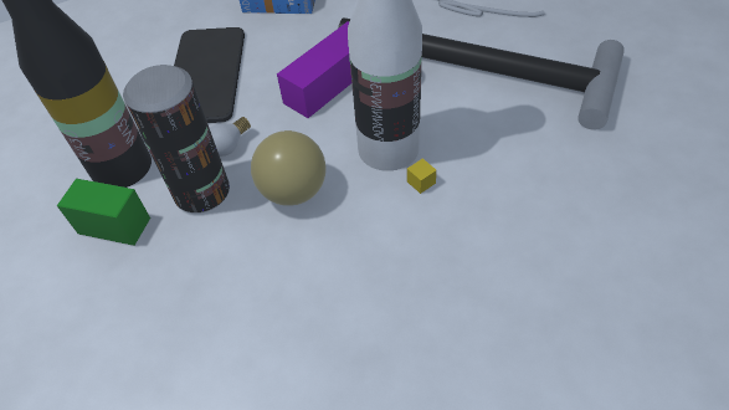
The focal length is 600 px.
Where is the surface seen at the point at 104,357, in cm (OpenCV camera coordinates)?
(-20.4, 12.0, 47.1)

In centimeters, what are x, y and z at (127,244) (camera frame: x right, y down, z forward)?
(-21.2, 3.5, 53.6)

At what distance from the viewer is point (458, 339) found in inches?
18.29

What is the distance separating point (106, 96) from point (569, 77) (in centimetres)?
43.8

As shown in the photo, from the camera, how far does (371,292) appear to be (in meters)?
0.49

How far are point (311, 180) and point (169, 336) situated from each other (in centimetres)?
17.1

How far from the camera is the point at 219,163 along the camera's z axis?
534 millimetres

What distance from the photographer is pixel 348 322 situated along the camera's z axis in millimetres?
479

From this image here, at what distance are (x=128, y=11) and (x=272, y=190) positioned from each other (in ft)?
1.31

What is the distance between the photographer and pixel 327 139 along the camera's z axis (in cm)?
60.3

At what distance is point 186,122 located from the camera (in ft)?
1.55

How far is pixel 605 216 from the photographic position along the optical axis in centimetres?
52.8

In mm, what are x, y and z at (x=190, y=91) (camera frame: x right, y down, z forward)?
(-134, -87, 464)

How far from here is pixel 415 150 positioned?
57.3 centimetres

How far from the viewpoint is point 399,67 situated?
1.570ft
